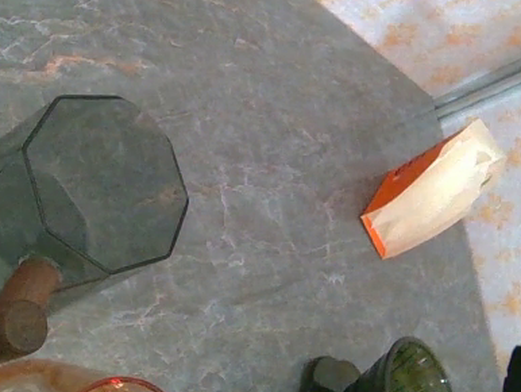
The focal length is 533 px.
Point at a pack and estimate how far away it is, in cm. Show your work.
Pixel: (433, 188)
Edge pixels: (367, 232), (499, 148)
Size in the image = sqrt((499 - 367)^2 + (232 - 148)^2) = 156 px
Real size: about 17.3 cm
Distance = focal length * real size / size in the image = 533 * 17.3 / 156 = 59.1 cm
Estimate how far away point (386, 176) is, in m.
0.651
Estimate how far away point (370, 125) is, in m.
0.672
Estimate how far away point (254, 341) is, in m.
0.394
